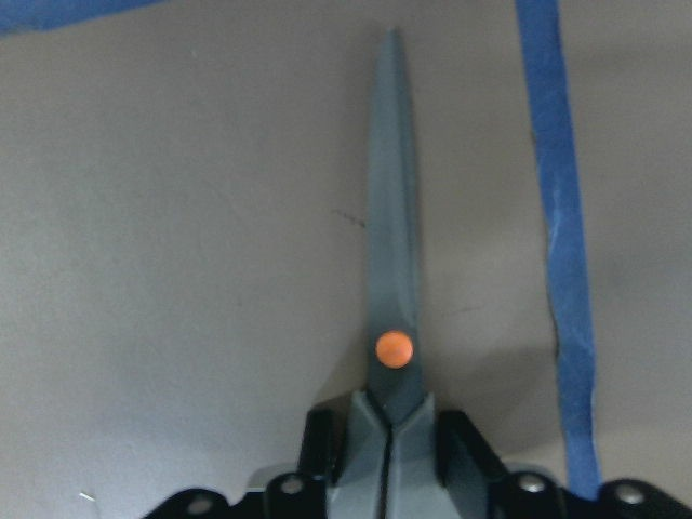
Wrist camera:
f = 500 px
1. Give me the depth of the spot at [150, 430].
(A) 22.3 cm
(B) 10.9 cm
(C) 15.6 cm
C
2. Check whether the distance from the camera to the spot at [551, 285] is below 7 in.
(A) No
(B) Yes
B
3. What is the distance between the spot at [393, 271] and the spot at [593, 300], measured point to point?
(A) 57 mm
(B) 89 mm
A
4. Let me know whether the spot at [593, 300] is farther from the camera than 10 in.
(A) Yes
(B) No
B
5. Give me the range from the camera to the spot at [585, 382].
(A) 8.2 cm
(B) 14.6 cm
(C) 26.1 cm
B
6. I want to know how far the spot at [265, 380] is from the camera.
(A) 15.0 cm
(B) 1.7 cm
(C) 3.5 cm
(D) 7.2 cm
A
